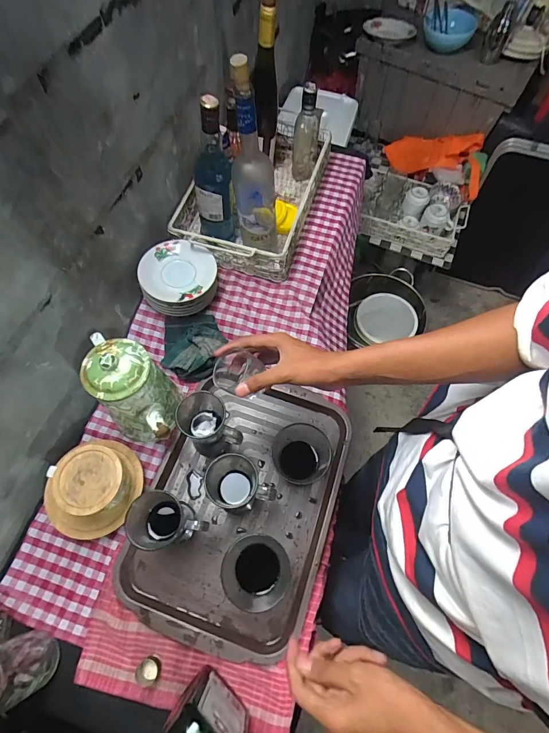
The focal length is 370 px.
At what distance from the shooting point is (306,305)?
2.522 feet

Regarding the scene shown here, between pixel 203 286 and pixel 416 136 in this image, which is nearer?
pixel 203 286

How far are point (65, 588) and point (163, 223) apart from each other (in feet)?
2.25

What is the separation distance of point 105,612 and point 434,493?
0.53 m

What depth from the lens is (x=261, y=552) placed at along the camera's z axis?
0.56m

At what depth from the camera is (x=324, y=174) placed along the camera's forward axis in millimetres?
920

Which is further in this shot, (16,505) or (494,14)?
(494,14)

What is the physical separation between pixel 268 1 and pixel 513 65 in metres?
1.23

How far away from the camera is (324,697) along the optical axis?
35.2cm

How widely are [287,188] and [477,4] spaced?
1.13 metres

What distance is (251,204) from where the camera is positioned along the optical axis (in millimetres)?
671

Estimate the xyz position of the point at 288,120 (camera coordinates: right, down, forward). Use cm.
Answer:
(3.4, -59.4, 88.9)

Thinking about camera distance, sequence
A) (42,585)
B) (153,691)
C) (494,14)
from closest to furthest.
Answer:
1. (153,691)
2. (42,585)
3. (494,14)

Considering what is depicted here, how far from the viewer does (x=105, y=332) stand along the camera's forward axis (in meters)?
0.70

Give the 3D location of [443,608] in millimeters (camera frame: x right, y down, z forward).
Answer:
(171, 245, 374)

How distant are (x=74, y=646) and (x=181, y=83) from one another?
0.97 m

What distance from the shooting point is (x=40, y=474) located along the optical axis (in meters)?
0.63

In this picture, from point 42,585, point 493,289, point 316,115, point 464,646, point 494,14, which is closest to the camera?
point 464,646

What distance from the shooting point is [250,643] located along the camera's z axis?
551 millimetres

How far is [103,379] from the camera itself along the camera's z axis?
51.4 cm

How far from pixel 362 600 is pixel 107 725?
1.315ft

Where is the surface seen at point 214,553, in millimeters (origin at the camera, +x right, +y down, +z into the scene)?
(-100, 308, 609)

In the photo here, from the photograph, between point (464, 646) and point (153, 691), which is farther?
point (153, 691)
